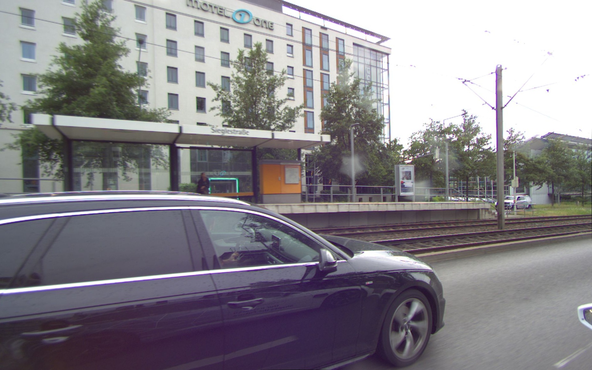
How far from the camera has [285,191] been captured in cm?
1476

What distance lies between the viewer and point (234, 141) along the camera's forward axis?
13380 millimetres

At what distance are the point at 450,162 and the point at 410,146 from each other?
4972 mm

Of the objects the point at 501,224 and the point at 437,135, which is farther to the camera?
the point at 437,135

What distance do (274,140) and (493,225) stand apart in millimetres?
11256

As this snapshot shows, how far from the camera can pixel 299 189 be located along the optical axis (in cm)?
1527

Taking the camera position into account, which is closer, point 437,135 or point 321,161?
point 321,161

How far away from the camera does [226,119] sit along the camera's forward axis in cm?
3032

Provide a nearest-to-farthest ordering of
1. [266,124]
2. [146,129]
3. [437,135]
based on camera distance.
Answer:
[146,129]
[266,124]
[437,135]

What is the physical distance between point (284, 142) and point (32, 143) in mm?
15261

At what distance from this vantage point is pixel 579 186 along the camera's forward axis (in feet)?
194

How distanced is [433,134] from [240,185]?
23658mm

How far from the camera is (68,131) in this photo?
404 inches

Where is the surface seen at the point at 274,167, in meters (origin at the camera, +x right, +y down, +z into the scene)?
(-1.14, -0.89, 14.51)

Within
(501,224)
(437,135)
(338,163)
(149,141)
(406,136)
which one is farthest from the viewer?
(406,136)

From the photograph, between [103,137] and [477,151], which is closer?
[103,137]

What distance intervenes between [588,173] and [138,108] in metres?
78.1

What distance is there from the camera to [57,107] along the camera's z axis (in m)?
19.7

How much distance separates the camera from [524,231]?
41.7 feet

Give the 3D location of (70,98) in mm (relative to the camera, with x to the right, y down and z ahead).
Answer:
(-15393, -5746, 20470)

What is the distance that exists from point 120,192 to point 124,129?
289 centimetres

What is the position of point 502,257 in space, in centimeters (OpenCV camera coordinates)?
(453, 150, 674)

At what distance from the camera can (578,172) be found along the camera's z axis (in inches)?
2338
